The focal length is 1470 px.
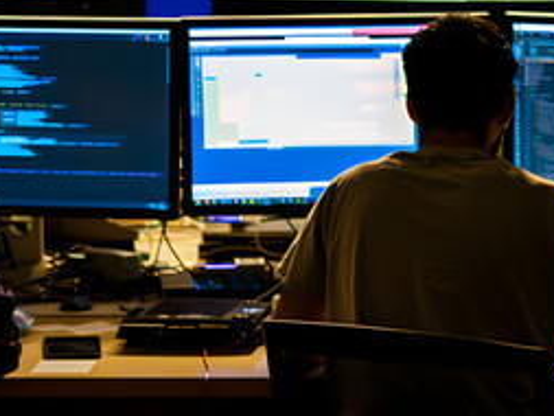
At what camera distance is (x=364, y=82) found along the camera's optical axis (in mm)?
2700

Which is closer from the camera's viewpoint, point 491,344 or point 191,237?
point 491,344

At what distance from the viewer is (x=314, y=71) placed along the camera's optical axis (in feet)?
8.82

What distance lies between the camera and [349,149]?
2.72m

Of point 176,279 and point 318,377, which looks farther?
point 176,279

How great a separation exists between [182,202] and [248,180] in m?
0.13

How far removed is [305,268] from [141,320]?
428mm

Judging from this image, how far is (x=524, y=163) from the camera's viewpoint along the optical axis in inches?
107

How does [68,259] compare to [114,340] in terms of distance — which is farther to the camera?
[68,259]

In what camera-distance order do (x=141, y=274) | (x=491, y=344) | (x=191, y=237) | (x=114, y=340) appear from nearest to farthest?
(x=491, y=344), (x=114, y=340), (x=141, y=274), (x=191, y=237)

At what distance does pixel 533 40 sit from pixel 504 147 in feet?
0.67

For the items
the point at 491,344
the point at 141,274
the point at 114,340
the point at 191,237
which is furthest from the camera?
the point at 191,237

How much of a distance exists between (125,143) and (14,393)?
2.20ft

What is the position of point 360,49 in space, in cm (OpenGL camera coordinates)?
(15, 29, -269)

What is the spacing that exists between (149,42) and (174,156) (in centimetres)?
21

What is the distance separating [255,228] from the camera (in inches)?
123

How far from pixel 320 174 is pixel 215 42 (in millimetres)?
310

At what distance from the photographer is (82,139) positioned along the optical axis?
266cm

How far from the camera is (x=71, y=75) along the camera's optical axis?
2643 millimetres

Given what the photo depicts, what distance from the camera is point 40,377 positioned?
214 cm

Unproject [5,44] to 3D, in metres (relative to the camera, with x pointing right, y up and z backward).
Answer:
(-0.49, 0.29, -2.63)

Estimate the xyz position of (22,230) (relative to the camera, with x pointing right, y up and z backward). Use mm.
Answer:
(-494, -45, -2845)

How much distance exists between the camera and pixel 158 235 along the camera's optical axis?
11.1 feet
